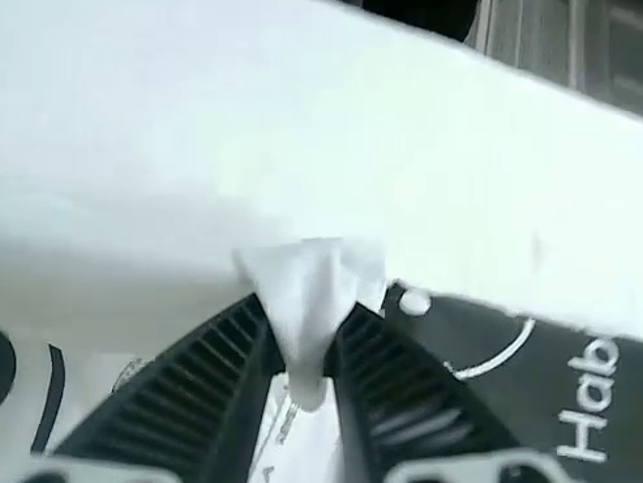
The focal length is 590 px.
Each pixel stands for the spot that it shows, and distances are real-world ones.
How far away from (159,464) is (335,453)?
15.1cm

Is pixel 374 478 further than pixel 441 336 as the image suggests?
No

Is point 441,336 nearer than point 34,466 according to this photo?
No

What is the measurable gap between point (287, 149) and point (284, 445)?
0.414 ft

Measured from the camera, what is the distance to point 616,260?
0.283 m

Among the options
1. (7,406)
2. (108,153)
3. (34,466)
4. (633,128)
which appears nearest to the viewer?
(34,466)

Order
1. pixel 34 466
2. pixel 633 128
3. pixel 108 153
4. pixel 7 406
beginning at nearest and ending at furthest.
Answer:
1. pixel 34 466
2. pixel 7 406
3. pixel 108 153
4. pixel 633 128

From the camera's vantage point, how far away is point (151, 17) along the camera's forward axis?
28.1cm

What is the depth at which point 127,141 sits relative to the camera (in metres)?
0.253

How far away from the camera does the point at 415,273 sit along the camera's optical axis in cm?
25.7

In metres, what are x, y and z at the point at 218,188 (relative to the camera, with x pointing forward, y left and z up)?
(0.253, 0.044, 0.023)

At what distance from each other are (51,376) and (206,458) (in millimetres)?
151

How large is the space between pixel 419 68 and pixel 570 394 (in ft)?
0.563

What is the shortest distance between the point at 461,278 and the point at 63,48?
0.205 m

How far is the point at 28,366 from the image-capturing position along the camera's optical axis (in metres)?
0.212

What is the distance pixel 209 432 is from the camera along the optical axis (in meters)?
0.090

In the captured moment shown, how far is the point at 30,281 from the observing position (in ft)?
0.712

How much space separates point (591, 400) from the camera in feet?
0.769

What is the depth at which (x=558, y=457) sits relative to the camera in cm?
22.6

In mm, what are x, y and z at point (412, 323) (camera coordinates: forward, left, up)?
(227, -35, -31)

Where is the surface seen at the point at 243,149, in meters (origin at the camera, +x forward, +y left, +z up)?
(0.263, 0.035, 0.041)

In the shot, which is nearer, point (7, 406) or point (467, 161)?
point (7, 406)

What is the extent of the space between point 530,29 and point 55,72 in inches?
49.22
